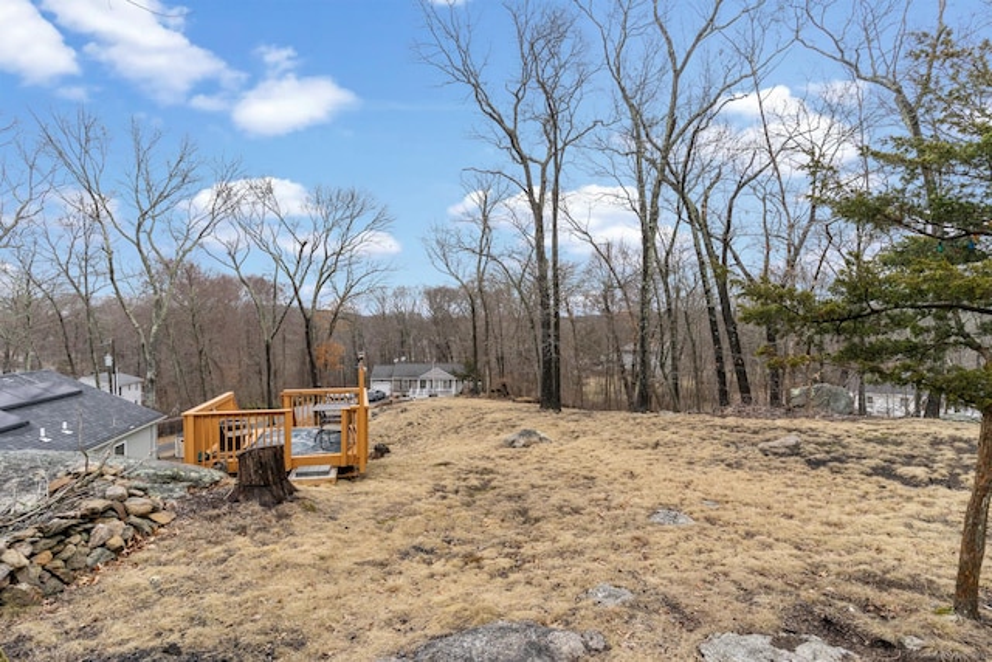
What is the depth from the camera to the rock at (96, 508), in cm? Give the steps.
Edges: (79, 510), (112, 505)
True size across the view ≈ 28.6 cm
Size in pixels = sqrt((112 - 79)^2 + (510 - 505)^2) = 33 px
Focal length ≈ 520 px
Depth = focal length * true size / size in pixels = 520 * 28.6 / 33 = 450.7 cm
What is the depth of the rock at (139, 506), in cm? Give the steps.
Edges: (124, 503), (155, 505)
True size across the view ≈ 29.3 cm
Size in pixels = sqrt((155 - 124)^2 + (505 - 503)^2) = 31 px
Depth = focal length * true size / size in pixels = 520 * 29.3 / 31 = 491.5 cm
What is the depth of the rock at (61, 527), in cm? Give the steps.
Edges: (41, 531), (81, 520)
True size across the view ≈ 33.0 cm
Size in pixels = sqrt((81 - 41)^2 + (531 - 520)^2) = 41 px
Depth = focal length * true size / size in pixels = 520 * 33.0 / 41 = 418.5 cm
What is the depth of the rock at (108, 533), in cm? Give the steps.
Edges: (89, 538), (124, 526)
True size across the view ≈ 30.7 cm
Size in pixels = sqrt((124 - 89)^2 + (538 - 526)^2) = 37 px
Depth = focal length * true size / size in pixels = 520 * 30.7 / 37 = 431.5 cm
